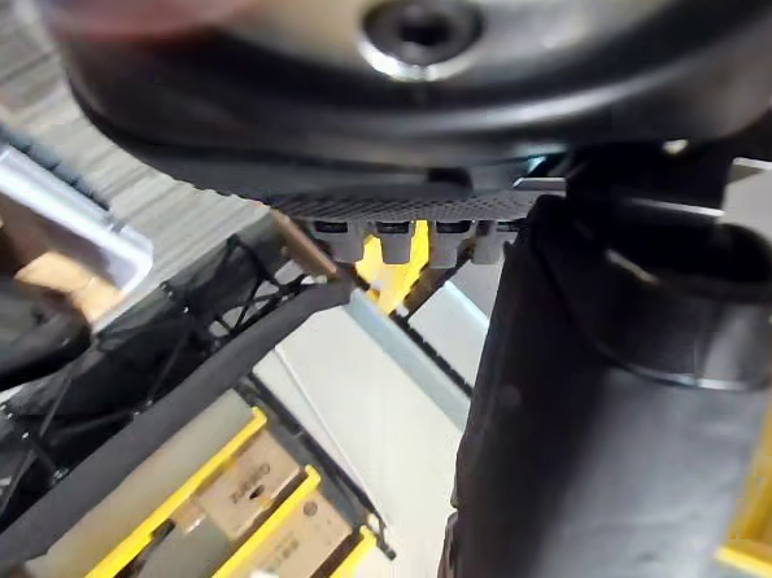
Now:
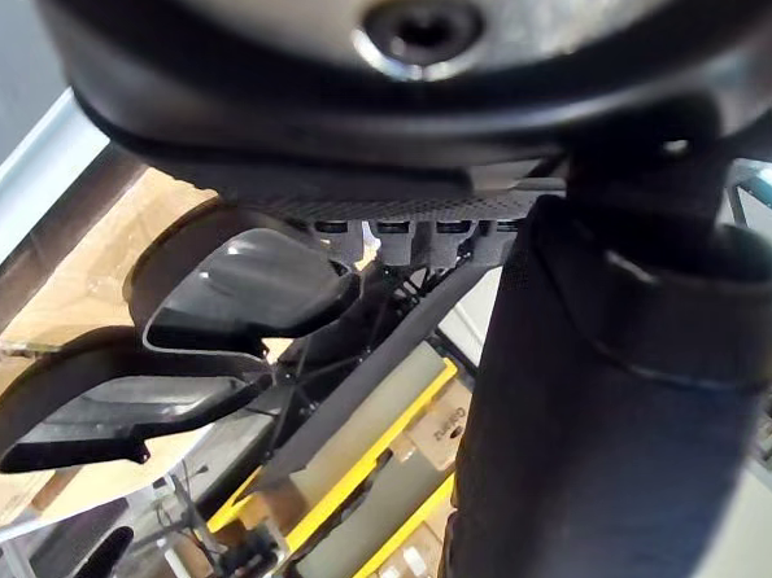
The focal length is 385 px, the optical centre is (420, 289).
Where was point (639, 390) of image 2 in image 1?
on the gripper
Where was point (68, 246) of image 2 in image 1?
out of view
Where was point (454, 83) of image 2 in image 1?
moved
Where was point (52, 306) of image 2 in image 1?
out of view
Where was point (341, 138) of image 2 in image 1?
on the gripper
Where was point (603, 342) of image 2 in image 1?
on the gripper
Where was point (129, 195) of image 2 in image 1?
out of view
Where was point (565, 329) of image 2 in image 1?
on the gripper
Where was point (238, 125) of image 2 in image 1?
on the gripper
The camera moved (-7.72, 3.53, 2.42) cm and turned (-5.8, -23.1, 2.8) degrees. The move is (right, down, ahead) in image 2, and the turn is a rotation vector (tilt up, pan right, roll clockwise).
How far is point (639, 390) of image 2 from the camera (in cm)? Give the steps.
Same point in image 1: it moves with the camera, so can't triangulate
Depth by eye ≈ 4.1 cm
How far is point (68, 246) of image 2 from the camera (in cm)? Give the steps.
Same point in image 1: out of view, so can't triangulate
Depth by eye ≈ 25.3 cm
